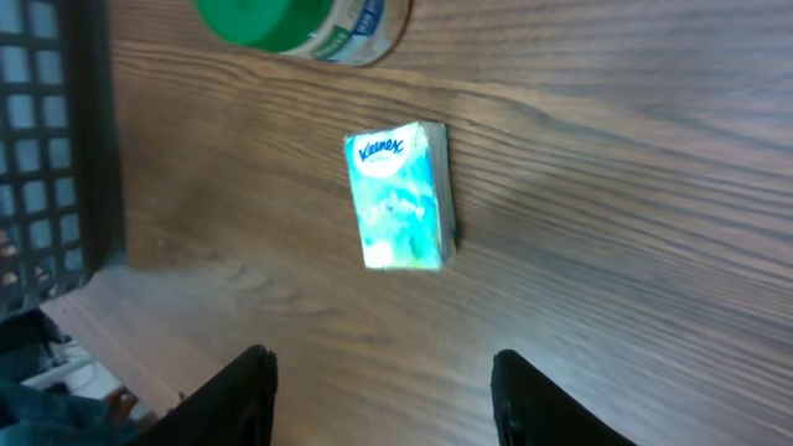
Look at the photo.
(1) If a printer prints this photo starting from its top edge, which of the jar near (340, 31) or the teal tissue pack near (398, 159) gets printed first?
a) the teal tissue pack
b) the jar
Solution: b
(2) Which of the jar near (340, 31) or the teal tissue pack near (398, 159) sits with a smaller gap to the image's lower border?
a) the teal tissue pack
b) the jar
Solution: a
